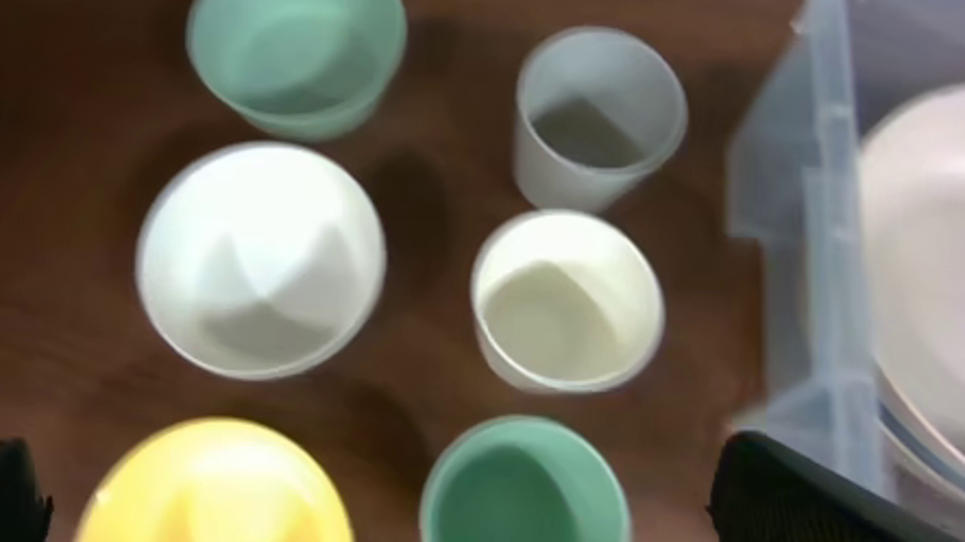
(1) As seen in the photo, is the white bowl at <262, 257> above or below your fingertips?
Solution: above
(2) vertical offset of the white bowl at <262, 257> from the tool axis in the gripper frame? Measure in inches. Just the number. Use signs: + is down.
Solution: 4.7
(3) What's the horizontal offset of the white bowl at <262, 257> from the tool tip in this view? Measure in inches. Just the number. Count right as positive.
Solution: -2.7
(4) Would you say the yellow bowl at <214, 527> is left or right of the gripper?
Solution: left
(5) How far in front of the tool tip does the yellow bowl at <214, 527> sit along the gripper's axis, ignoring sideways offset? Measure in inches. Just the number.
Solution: 6.9
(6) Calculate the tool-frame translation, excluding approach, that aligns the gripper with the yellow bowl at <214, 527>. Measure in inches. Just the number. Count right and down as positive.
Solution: -3.3, 8.4
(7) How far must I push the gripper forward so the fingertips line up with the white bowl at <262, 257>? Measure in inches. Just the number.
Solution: 10.9
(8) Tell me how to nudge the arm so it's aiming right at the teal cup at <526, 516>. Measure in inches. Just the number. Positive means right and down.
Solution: 2.6, 7.8
